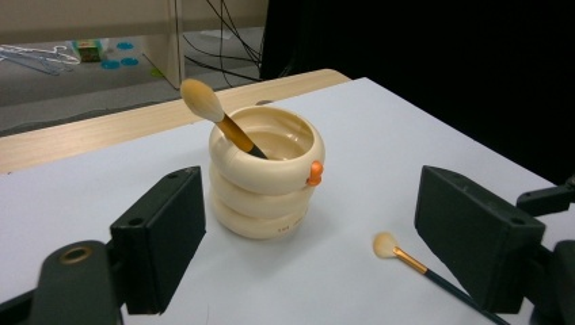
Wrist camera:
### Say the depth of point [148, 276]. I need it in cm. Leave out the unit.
6.7

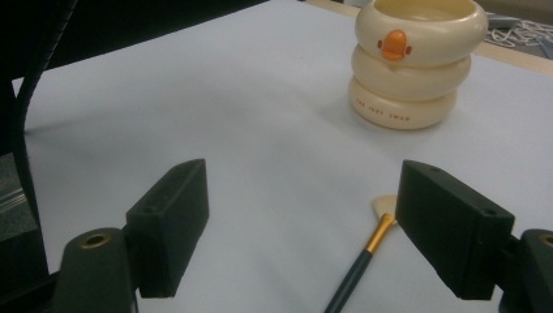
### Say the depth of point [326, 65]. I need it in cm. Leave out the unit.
37.5

